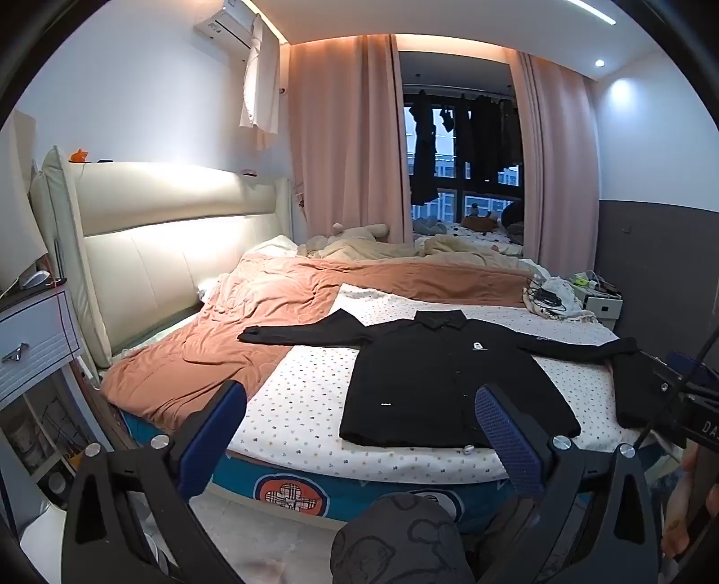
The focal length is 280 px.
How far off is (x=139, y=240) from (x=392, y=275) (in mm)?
1108

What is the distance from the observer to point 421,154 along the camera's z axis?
2.11 meters

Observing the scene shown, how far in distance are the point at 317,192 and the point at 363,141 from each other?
543 mm

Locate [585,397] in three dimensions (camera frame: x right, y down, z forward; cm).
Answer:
(57.4, 23.8, 48.8)

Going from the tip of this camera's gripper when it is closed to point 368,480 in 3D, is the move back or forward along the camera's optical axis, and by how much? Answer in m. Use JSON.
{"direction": "forward", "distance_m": 0.275}

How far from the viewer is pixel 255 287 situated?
1.13 m

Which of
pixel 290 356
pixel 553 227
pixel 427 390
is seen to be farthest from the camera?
pixel 553 227

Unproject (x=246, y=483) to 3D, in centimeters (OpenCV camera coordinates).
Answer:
(-24.7, 39.9, 48.2)

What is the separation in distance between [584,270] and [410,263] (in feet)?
5.43

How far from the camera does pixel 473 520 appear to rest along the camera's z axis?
1.419ft

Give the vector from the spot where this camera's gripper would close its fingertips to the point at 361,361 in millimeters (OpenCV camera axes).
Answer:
(10, 115, 571)

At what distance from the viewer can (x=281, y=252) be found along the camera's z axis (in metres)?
1.66

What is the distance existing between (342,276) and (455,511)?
1.07 meters

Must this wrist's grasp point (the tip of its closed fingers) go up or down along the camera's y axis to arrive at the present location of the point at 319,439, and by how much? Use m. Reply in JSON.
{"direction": "down", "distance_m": 0.212}

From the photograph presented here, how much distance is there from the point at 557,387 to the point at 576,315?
0.65 metres

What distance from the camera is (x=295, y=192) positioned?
6.717 ft

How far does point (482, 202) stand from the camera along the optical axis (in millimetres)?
2596

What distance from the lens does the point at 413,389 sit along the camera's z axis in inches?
23.06

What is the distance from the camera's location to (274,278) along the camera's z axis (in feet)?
3.98

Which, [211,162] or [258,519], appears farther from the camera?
[211,162]

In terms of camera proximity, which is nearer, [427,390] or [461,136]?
[427,390]

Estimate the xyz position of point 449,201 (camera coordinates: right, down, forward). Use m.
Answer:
(0.980, -1.087, 2.680)

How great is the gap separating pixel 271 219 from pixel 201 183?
2.511 feet

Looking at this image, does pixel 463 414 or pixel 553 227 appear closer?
pixel 463 414

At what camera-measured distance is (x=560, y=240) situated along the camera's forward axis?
168.1cm

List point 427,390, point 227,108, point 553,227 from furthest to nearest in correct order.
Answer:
1. point 553,227
2. point 227,108
3. point 427,390

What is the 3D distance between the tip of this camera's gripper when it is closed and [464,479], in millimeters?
407
